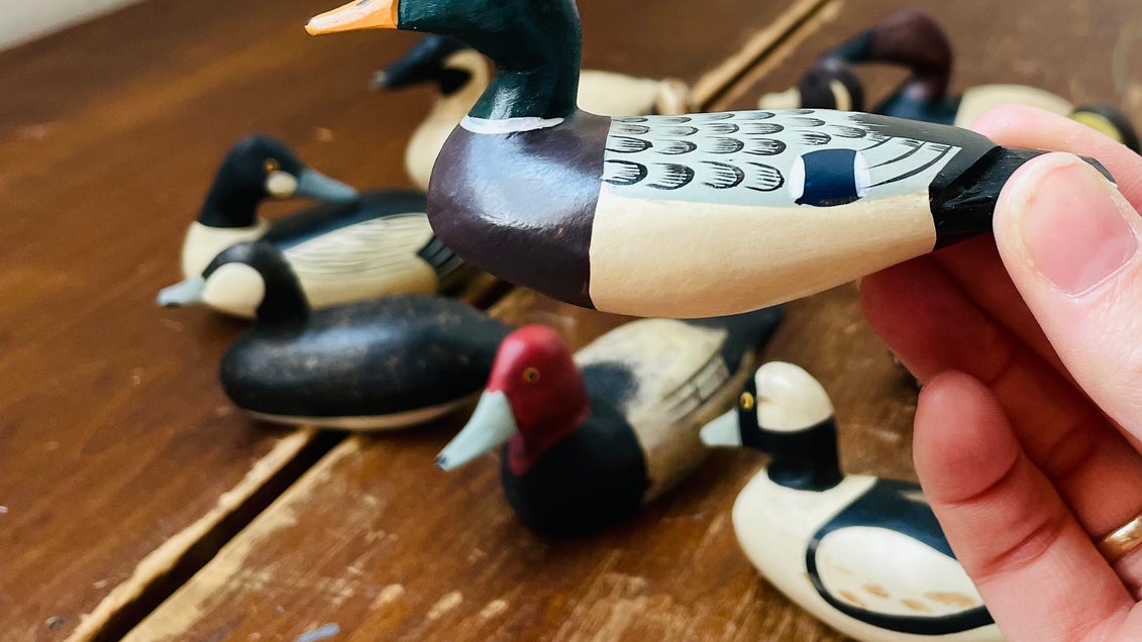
**Camera-to-surface at (34, 578) range (inches)?**
Approximately 12.0in.

**Work out whether the surface at (70, 400) or the painted wooden bird figurine @ (658, 169) is the more distant one.**
Probably the surface at (70, 400).

**does the camera sit more than 7.3in from the surface at (1041, 528)**
Yes.

**I want to know how far the red-headed duck decoy @ (606, 414) is from the camera. I need it in inches.**
It's about 12.6in away.

**Please estimate how far the painted wooden bird figurine @ (658, 169) lies from the surface at (34, 578). I need it in inches.**
Approximately 5.8in.

**Compute the depth of the surface at (898, 42) in camera coordinates. I need it in inches.**
I'd say 17.3in.

**How far apart, point to point, are the red-headed duck decoy @ (606, 414) and the surface at (70, 400) (inches)?**
Looks like 4.4in.

